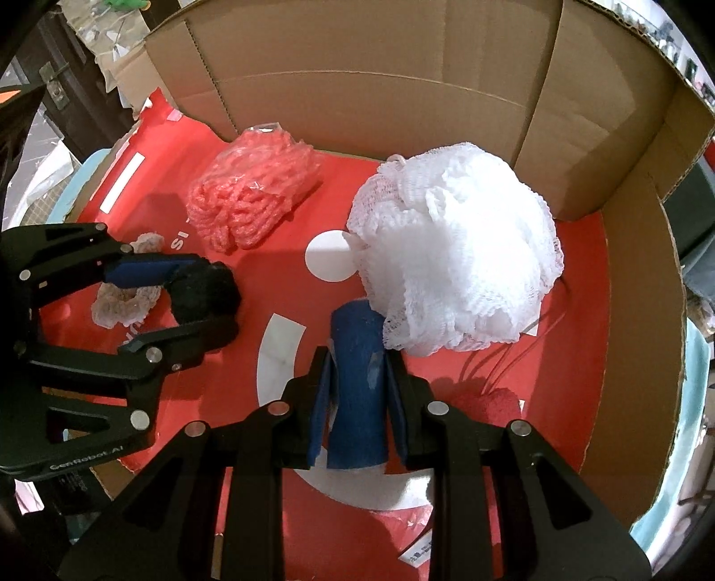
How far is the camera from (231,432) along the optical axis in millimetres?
68

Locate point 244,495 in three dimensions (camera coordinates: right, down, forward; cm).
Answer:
(-2.3, 4.5, 4.3)

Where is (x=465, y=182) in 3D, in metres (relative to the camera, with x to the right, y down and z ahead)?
(0.037, -0.034, 0.083)

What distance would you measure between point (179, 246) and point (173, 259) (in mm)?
54

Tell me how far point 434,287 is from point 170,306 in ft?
0.521

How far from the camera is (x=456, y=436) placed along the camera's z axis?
0.061 m

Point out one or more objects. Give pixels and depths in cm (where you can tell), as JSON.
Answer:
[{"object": "small whitish scrunchie", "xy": [120, 304], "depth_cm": 12.9}, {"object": "blue foam roll", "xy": [357, 357], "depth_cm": 10.8}, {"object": "white mesh bath pouf", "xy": [455, 264]}]

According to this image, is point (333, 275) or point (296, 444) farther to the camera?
point (333, 275)

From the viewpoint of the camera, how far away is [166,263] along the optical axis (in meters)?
0.123

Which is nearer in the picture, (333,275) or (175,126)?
(333,275)

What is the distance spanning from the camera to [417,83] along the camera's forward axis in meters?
0.111

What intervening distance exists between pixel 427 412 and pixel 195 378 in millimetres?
125

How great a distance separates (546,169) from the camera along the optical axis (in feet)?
0.384

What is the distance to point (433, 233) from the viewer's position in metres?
0.087

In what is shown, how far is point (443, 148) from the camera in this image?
99mm

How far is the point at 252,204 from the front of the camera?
0.123m

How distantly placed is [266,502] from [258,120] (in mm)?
224

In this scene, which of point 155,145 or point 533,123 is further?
point 155,145
